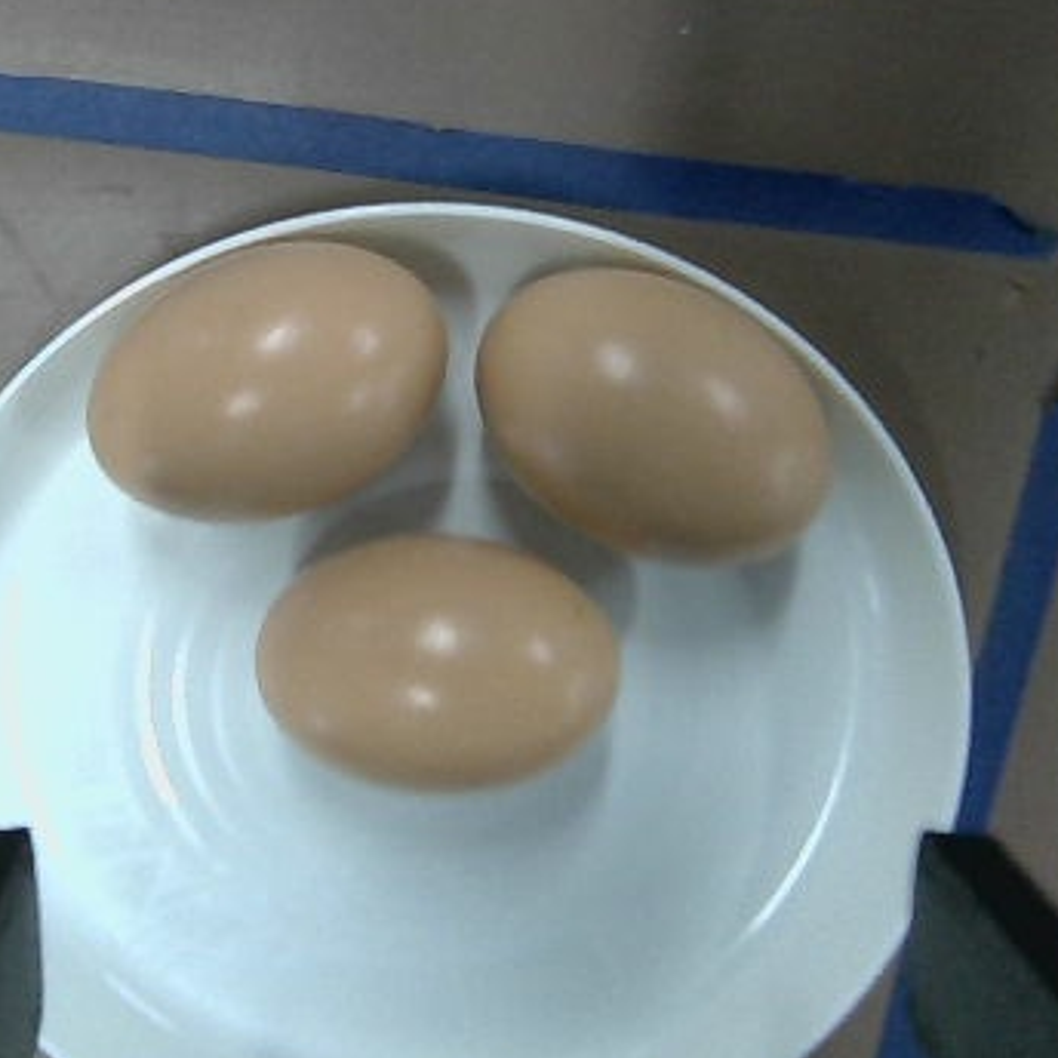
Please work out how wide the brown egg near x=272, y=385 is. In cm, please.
Around 5.6 cm, I'd say.
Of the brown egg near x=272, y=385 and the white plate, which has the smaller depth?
That's the brown egg.
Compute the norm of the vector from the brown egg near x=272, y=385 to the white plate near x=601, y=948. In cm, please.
Around 13.0 cm.
